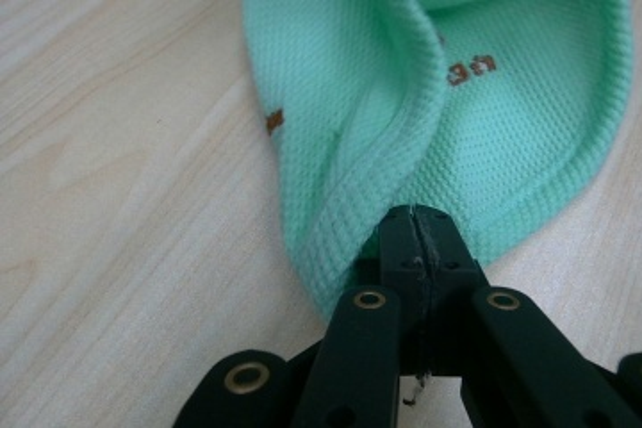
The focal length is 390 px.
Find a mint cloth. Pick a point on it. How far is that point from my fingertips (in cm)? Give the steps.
Where the fingertips would meet: pixel (411, 239), depth ≈ 11.4 cm
Mint cloth: pixel (443, 102), depth ≈ 10.1 cm
Ahead = object depth − fingertip depth = 10.1 − 11.4 = -1.3 cm
Right of the fingertips ≈ 0.7 cm
Down from the fingertips ≈ -3.7 cm
Straight-line distance = √(ahead² + right² + down²) = √((-1.3)² + 0.7² + (-3.7)²) = 4.0 cm
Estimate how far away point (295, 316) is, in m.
0.11
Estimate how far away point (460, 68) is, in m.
0.12
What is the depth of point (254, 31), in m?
0.12
